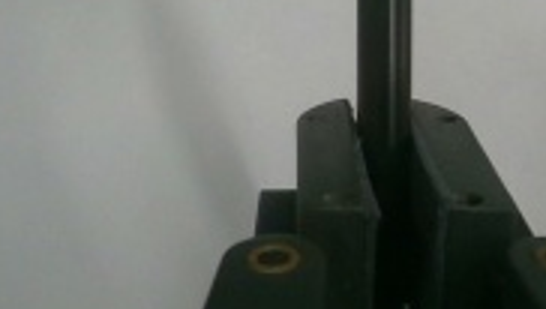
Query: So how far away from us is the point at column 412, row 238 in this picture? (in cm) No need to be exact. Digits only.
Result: 9
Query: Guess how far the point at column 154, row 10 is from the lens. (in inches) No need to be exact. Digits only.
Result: 7
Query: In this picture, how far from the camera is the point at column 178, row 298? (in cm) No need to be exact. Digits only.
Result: 16
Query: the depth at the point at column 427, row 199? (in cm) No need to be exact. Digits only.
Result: 8
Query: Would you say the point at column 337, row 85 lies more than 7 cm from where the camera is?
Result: Yes.
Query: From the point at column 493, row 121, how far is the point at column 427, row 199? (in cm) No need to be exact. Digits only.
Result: 10
